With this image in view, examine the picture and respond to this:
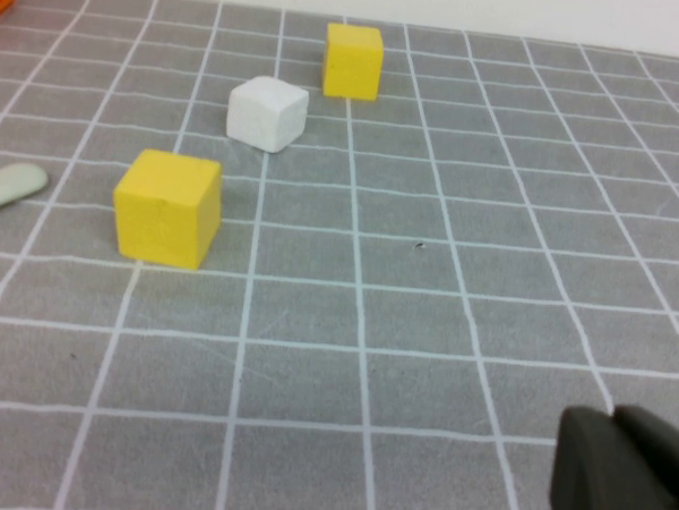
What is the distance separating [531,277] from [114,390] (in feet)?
0.72

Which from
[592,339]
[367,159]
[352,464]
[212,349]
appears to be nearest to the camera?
[352,464]

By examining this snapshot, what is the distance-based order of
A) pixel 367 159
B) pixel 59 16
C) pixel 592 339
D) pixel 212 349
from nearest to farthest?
pixel 212 349 → pixel 592 339 → pixel 367 159 → pixel 59 16

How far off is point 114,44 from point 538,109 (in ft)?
1.04

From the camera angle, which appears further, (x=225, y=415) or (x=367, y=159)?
(x=367, y=159)

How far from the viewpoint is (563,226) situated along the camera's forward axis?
1.346ft

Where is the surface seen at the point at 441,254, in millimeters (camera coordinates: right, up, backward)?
(55, 0, -371)

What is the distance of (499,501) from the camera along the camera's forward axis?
0.855 feet

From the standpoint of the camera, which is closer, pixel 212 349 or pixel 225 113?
pixel 212 349

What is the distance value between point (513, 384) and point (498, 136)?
8.97 inches

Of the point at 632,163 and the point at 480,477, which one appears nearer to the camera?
the point at 480,477

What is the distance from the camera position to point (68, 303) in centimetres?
30.4

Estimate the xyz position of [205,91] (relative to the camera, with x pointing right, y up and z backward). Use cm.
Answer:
(-9.1, 11.1, -47.2)

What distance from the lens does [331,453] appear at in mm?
265

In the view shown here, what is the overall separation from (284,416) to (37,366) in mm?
101

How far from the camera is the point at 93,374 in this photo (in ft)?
0.90

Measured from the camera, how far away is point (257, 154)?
421 mm

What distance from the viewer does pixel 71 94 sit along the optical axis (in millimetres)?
442

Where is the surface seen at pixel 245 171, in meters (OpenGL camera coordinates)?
(-0.056, 0.049, -0.405)

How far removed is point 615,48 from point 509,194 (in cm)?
30.7

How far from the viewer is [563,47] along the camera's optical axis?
630 mm

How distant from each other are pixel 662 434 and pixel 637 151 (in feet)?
1.45

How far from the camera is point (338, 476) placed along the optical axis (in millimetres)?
257
